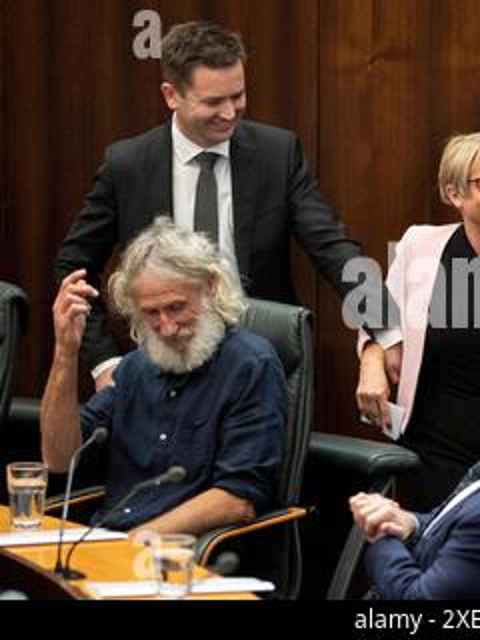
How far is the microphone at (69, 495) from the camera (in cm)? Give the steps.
Edges: (92, 431), (68, 579)
Actual size across the line of sight ≈ 27.0 cm
Size in pixels = √((92 − 68)² + (579 − 431)²) = 150 px
Focal length ≈ 3740 px
Depth = focal length × actual size / size in pixels = 3740 × 27.0 / 150 = 673.2 cm
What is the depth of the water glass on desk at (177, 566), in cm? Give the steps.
Edges: (174, 534), (174, 598)
Actual size across the line of sight ≈ 10.9 cm
Size in pixels = 598 − 534 = 64 px
Depth = focal length × actual size / size in pixels = 3740 × 10.9 / 64 = 637.0 cm
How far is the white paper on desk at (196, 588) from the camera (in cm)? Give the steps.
Edges: (84, 591), (272, 584)
Actual size across the line of sight ≈ 32.6 cm
Size in pixels = √((272 − 84)² + (591 − 584)²) = 188 px
Depth = focal length × actual size / size in pixels = 3740 × 32.6 / 188 = 648.5 cm
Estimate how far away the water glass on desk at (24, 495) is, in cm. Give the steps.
Edges: (26, 462), (26, 529)
Actual size across the line of sight ≈ 13.6 cm
Size in pixels = 529 − 462 = 67 px
Depth = focal length × actual size / size in pixels = 3740 × 13.6 / 67 = 759.2 cm
